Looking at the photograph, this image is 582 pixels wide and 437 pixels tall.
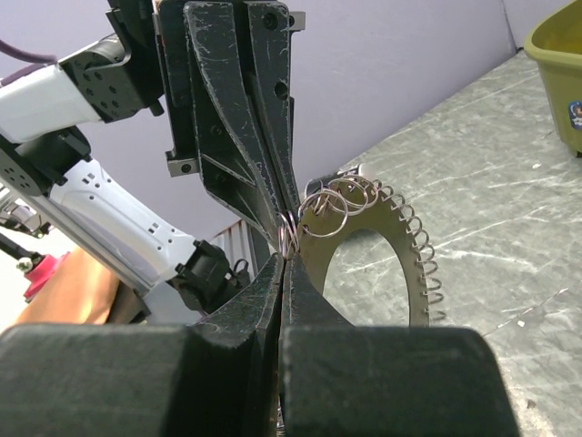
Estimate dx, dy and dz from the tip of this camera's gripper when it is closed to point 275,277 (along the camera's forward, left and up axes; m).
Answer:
(-0.035, 0.002, -0.001)

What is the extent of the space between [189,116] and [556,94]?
446 mm

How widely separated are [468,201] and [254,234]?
44.4 centimetres

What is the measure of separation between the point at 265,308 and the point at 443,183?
0.564 meters

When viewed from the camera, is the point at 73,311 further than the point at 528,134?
Yes

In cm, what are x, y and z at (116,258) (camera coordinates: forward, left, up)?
(80.8, 41.1, -9.4)

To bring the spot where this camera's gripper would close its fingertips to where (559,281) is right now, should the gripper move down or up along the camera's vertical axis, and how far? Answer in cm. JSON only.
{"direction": "down", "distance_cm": 5.1}

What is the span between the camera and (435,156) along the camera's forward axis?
65.5 centimetres

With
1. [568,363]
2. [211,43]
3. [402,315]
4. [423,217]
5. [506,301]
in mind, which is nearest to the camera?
[211,43]

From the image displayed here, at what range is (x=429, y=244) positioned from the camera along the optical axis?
50.0 centimetres

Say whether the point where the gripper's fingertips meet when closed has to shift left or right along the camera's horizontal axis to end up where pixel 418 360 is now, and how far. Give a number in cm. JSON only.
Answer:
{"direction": "right", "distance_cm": 1.6}

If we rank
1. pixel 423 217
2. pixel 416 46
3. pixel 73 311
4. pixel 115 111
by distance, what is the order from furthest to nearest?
1. pixel 73 311
2. pixel 416 46
3. pixel 423 217
4. pixel 115 111

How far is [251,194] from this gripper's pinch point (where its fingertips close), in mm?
56

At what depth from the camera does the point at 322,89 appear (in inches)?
29.79

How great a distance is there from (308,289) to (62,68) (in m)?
0.307

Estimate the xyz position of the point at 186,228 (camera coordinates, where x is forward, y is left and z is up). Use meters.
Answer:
(0.852, 0.264, -0.029)

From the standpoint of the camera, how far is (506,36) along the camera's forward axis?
0.787 metres

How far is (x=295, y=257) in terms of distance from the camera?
13.9 cm

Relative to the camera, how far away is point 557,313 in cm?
35.5

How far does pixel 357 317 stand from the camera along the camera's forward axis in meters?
0.483

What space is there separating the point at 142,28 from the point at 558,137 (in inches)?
22.45

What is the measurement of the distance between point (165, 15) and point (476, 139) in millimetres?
595

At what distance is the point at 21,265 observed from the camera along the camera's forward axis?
1.238 metres

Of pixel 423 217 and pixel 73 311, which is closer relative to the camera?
pixel 423 217

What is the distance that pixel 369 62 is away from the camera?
2.467 feet

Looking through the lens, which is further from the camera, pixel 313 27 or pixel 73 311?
pixel 73 311

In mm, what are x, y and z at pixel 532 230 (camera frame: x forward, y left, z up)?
(437, -289, -17)
